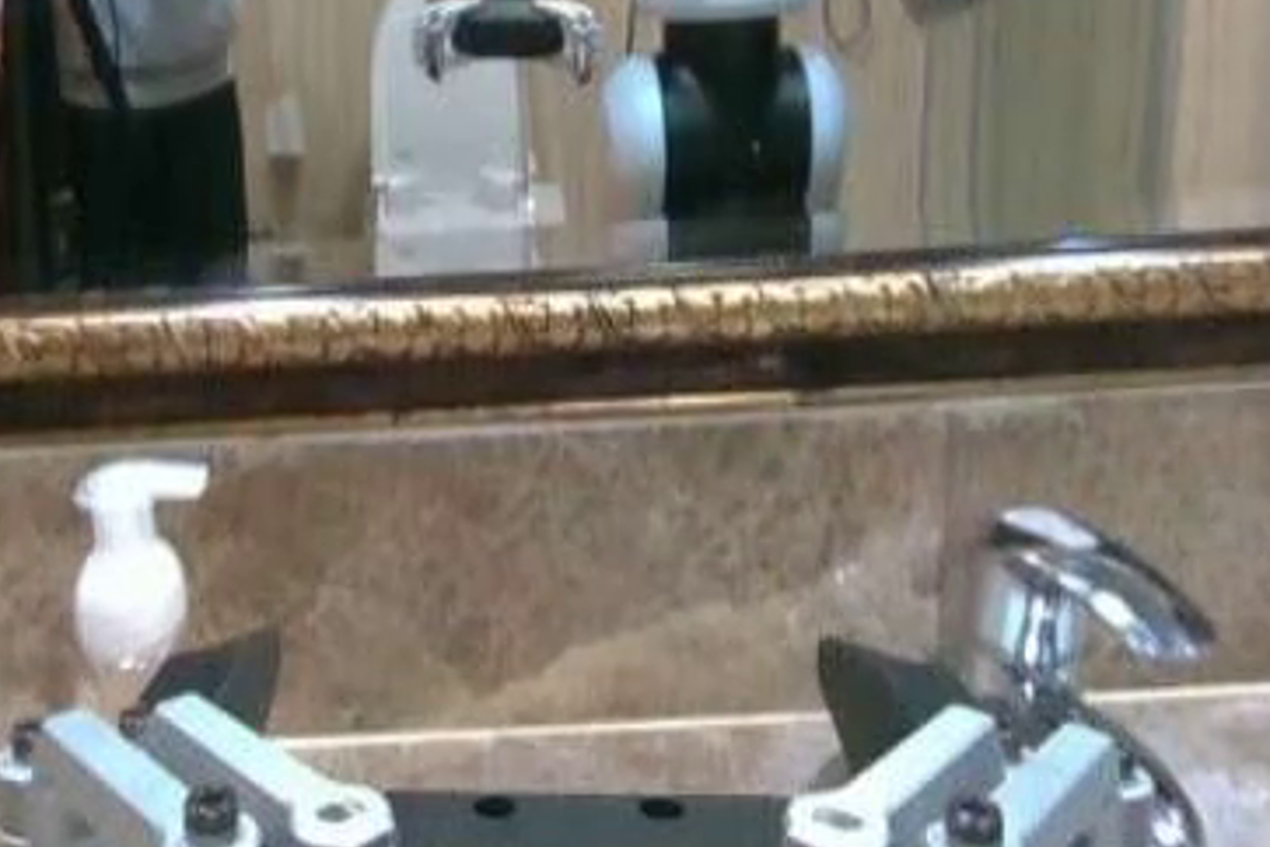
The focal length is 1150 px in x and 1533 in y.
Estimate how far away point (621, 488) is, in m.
0.48
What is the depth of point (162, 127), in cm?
147.8
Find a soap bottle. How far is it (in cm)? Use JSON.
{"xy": [134, 607], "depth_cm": 38.9}
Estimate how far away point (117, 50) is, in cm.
144.8
